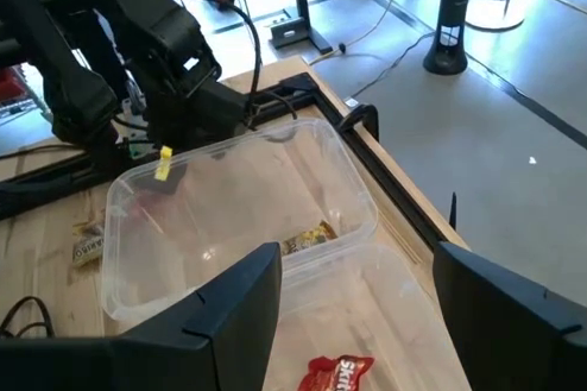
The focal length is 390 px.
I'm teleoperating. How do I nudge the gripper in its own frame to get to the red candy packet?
The red candy packet is 1.0 cm left, 25.4 cm down and 18.7 cm forward.

